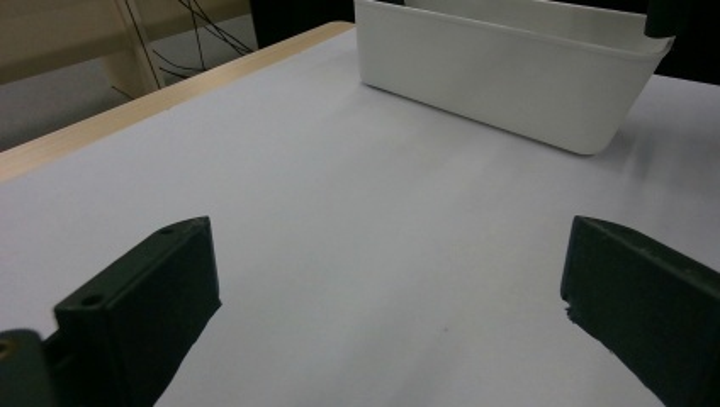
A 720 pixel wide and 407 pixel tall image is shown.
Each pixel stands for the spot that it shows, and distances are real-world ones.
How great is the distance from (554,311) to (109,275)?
228 mm

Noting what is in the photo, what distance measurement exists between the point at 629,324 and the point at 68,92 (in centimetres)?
238.3

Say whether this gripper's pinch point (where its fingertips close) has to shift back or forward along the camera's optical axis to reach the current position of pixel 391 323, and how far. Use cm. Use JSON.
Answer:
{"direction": "forward", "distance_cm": 9.9}

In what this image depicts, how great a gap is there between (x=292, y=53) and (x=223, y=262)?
0.39m

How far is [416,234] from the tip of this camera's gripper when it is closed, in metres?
0.15

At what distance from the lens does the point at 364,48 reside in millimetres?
396

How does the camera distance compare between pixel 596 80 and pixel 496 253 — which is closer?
pixel 496 253

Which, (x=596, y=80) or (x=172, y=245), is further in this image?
(x=596, y=80)

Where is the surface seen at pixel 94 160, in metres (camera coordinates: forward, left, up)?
(0.327, 0.238, 0.039)

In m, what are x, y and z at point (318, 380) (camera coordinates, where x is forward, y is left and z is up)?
(0.188, 0.021, -0.091)

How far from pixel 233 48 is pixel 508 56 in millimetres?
1774

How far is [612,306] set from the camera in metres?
0.08

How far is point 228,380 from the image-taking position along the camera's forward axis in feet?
0.62

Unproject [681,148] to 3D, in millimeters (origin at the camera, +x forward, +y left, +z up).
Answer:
(342, -301, 52)

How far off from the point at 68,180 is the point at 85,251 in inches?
3.76

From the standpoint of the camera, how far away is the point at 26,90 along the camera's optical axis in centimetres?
182.5

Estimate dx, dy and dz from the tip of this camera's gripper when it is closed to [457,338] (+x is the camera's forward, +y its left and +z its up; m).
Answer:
(0.092, -0.045, -0.068)

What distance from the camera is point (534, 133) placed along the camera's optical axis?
33.6cm

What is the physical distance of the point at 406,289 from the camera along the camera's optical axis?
0.751 ft

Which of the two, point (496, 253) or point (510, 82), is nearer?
point (496, 253)

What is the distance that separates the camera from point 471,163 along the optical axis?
32.6 centimetres

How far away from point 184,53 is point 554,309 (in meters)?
2.25

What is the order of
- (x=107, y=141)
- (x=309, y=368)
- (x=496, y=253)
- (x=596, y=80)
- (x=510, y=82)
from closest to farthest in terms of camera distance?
1. (x=309, y=368)
2. (x=496, y=253)
3. (x=596, y=80)
4. (x=510, y=82)
5. (x=107, y=141)

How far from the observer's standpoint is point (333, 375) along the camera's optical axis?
190 mm

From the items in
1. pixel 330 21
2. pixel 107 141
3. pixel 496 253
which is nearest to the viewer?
pixel 496 253

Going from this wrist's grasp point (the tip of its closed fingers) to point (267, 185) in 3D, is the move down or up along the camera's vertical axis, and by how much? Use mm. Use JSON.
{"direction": "up", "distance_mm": 22}

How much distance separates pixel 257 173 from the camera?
314mm
